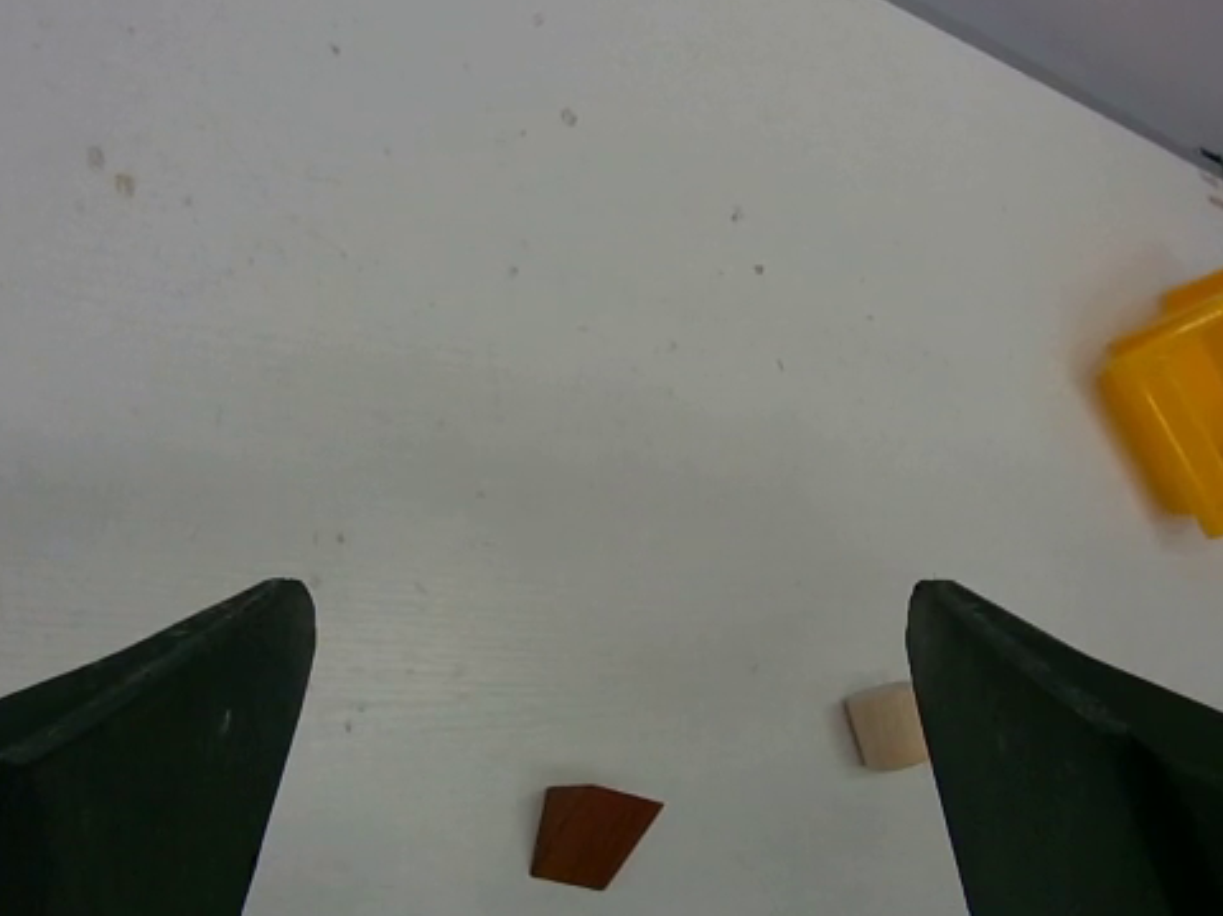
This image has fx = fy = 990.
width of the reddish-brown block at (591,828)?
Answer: about 0.032 meters
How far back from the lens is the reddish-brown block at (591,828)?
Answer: about 0.326 meters
